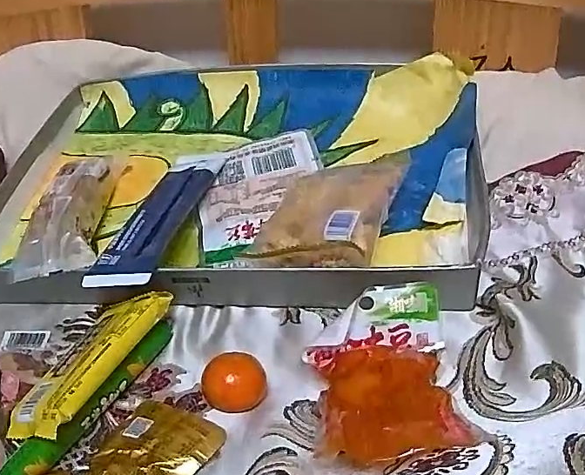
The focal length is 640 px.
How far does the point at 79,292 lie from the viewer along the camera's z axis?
0.407 metres

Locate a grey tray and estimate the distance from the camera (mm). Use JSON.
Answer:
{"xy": [258, 291], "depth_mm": 385}

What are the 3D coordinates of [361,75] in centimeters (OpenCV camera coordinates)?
(5.9, -14.1, 55.0)

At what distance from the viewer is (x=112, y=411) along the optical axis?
1.105 feet

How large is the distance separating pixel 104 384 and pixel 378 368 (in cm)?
14.8

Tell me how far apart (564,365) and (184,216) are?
252mm

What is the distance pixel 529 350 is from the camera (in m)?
0.324

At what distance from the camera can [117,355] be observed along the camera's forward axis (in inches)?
13.41

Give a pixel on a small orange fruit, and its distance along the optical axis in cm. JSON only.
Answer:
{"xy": [235, 381], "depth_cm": 32.7}

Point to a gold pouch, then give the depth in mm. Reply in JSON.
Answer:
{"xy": [145, 466], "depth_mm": 289}

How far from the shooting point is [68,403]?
30.6 centimetres

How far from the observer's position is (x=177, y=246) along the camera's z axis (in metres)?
0.440

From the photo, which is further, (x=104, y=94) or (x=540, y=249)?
(x=104, y=94)

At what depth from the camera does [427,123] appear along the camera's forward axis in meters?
0.515

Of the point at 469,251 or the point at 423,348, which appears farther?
the point at 469,251

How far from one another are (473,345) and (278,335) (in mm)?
111

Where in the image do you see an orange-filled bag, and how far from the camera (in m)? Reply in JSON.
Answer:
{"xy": [386, 410], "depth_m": 0.291}

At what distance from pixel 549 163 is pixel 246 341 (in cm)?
26.0

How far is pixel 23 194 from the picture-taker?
1.668 feet

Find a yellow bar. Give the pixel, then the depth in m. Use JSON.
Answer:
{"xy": [89, 371], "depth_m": 0.327}

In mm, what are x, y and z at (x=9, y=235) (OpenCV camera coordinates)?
(-223, -8, 482)
